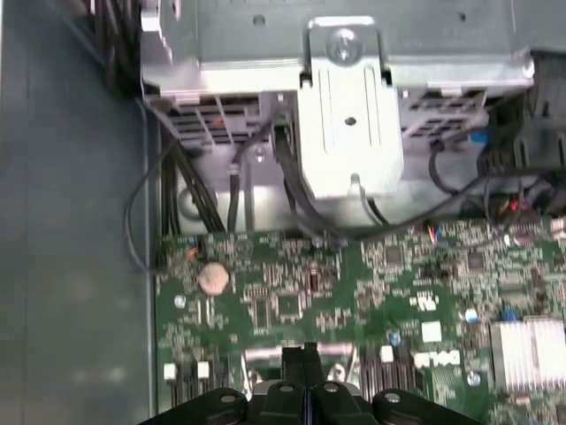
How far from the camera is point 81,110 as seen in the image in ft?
0.518

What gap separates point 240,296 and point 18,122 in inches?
6.22

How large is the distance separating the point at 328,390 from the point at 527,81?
0.572 ft

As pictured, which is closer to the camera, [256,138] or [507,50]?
[507,50]

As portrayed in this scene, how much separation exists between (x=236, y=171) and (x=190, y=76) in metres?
0.096

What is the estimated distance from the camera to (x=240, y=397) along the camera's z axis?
0.099 metres

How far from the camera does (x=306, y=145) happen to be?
0.163 metres

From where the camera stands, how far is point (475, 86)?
17.4 centimetres

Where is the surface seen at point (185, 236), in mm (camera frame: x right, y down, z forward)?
(-65, 14, 238)

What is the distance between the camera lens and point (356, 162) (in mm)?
163

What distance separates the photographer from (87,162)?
0.161 metres

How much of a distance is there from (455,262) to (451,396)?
9.0cm

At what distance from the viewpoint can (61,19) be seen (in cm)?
14.5

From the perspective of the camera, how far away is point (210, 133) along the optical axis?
22.5cm

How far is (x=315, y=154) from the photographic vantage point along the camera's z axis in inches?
6.39

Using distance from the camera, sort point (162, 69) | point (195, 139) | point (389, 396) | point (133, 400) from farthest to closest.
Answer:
point (195, 139), point (133, 400), point (162, 69), point (389, 396)

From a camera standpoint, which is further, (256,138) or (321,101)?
(256,138)

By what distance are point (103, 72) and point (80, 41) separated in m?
0.021

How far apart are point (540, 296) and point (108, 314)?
0.901ft

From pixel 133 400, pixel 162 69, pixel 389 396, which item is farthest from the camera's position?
pixel 133 400

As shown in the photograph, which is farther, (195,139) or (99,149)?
(195,139)

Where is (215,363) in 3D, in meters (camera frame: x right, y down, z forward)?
(-0.042, 0.093, 0.221)

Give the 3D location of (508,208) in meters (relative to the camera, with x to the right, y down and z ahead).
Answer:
(0.159, -0.005, 0.243)
